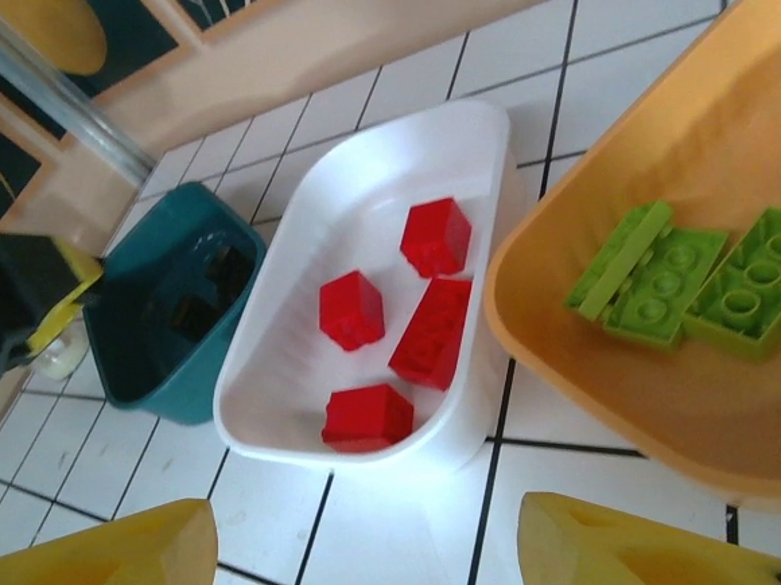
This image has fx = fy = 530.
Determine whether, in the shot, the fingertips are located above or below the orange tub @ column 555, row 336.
In the shot, the fingertips are below the orange tub @ column 555, row 336.
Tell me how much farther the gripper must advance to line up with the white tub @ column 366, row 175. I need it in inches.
Around 13.5 in forward.
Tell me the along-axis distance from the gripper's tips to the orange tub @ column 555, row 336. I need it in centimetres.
It's 17.9 cm.
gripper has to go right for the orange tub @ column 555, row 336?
yes
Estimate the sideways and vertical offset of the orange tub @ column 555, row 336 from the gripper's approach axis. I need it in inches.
It's 4.1 in right and 2.2 in down.
